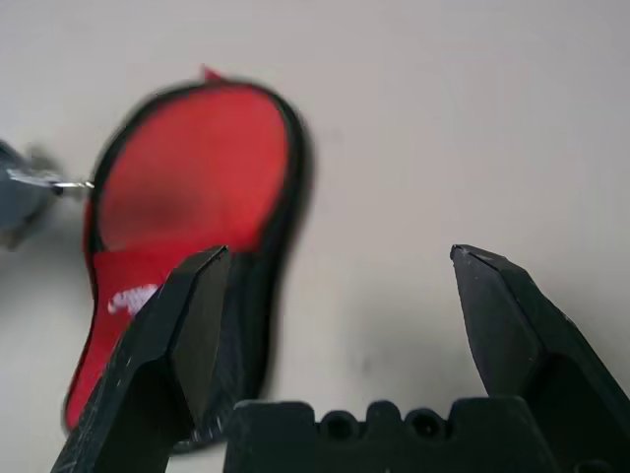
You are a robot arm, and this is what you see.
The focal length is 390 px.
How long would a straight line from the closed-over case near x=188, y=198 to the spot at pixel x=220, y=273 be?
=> About 0.181 m, straight-line.
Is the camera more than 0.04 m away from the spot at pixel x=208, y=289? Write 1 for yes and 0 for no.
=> 1
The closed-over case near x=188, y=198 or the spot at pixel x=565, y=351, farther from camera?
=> The closed-over case near x=188, y=198 sits farther back.
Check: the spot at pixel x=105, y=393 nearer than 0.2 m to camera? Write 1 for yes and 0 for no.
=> 1
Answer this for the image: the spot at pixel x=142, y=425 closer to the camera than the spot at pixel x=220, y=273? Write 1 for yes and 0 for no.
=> 1
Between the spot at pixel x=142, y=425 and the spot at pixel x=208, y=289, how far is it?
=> ~0.040 m
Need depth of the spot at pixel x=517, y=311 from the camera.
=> About 0.085 m.
